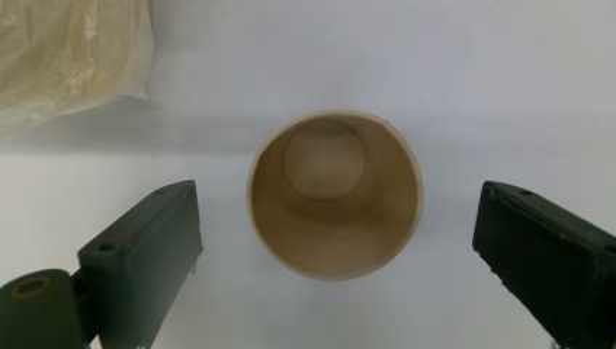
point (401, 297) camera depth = 24.4cm
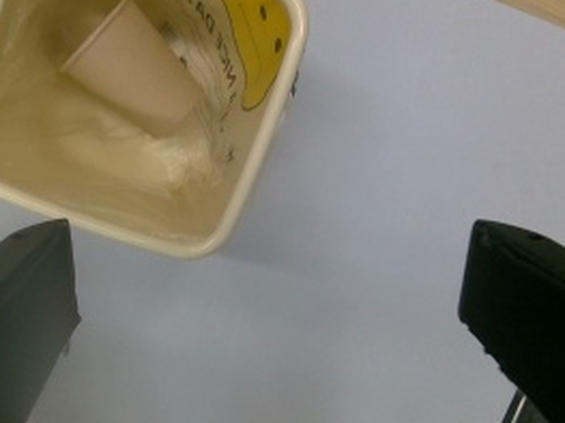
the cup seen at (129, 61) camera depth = 29.7cm
